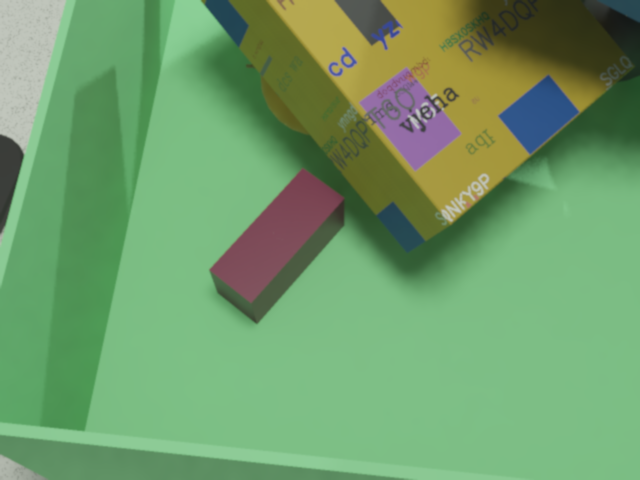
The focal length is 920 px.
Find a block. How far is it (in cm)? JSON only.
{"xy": [279, 245], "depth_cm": 54.4}
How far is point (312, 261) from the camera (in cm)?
58.3
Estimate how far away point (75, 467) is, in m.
0.444
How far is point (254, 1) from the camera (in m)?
0.487
